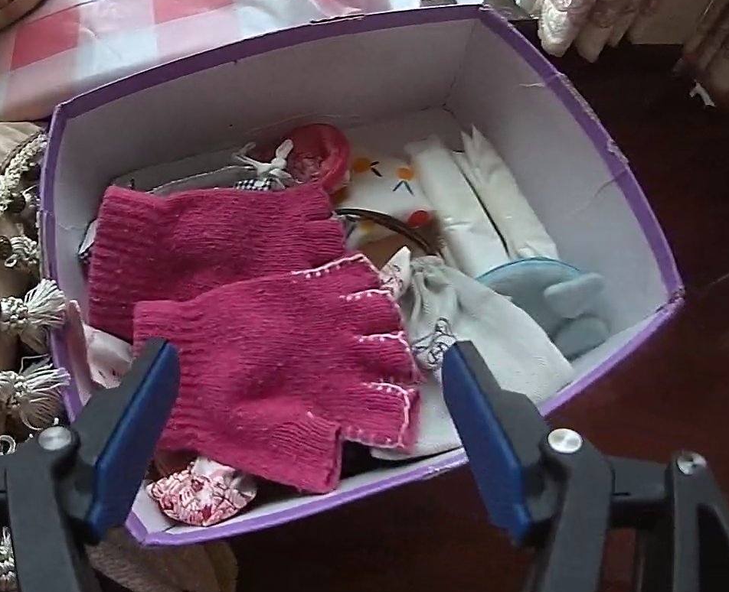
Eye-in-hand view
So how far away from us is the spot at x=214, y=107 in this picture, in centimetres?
27.3 centimetres.
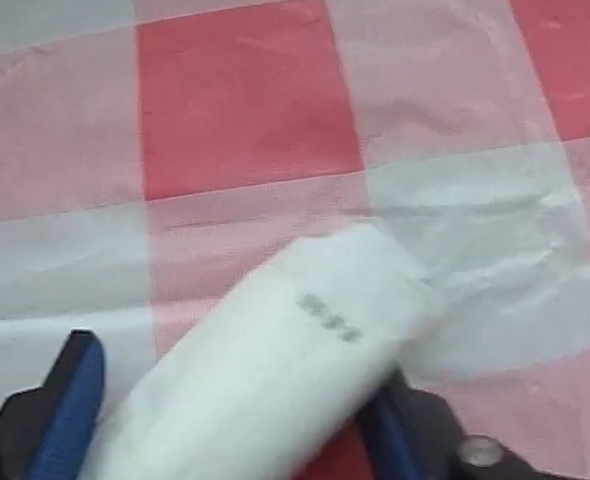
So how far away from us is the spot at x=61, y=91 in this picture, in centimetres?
14.4 centimetres.
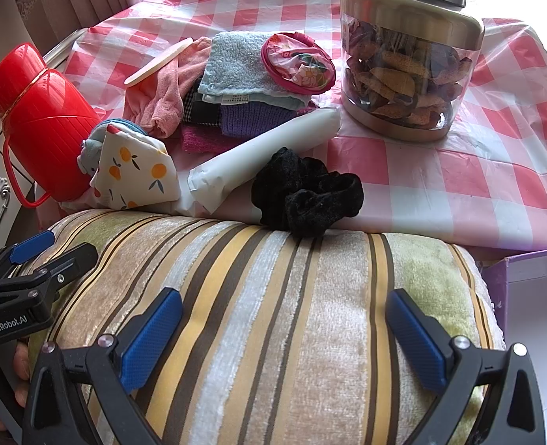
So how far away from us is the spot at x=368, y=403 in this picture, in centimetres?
7.2 centimetres.
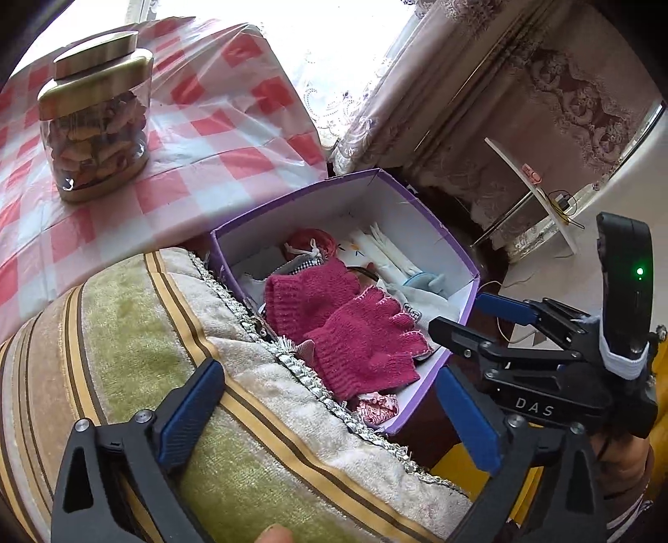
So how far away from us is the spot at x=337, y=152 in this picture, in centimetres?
114.8 centimetres.
